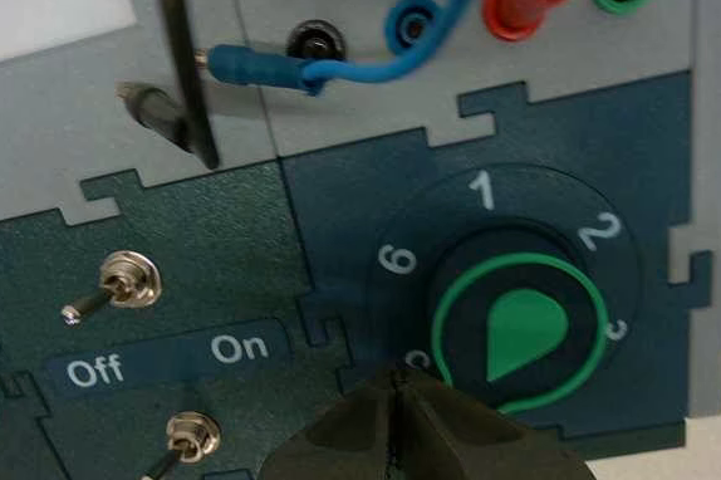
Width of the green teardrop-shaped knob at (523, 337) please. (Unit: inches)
Approx. 0.7 inches.

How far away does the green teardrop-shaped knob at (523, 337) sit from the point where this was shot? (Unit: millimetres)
Approx. 126 millimetres.

